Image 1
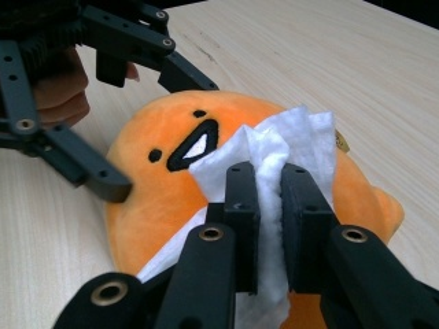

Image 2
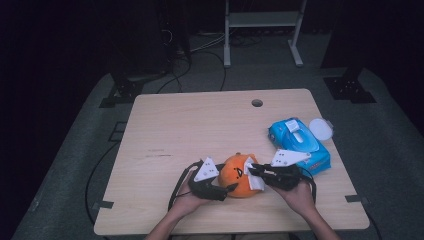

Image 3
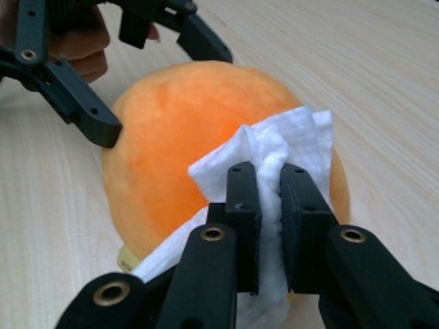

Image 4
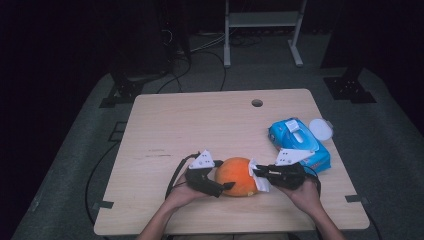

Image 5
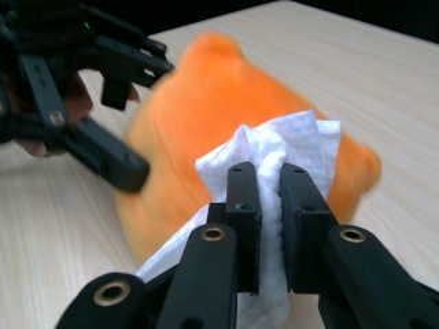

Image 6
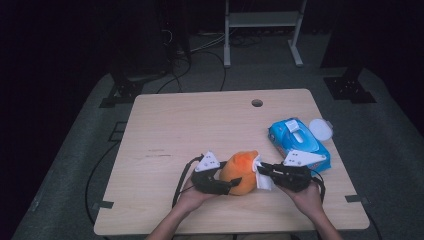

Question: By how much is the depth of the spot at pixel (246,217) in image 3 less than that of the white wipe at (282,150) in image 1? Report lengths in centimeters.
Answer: 3.1

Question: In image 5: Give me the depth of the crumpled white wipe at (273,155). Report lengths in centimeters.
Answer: 10.6

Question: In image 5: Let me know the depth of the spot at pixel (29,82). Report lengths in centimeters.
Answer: 14.8

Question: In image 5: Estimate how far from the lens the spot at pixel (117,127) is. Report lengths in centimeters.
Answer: 33.8

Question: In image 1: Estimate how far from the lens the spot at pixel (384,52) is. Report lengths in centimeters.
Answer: 38.4

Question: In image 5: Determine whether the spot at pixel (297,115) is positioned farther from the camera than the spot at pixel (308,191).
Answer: Yep.

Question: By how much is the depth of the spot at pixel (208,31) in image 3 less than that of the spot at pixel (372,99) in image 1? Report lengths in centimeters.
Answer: 12.6

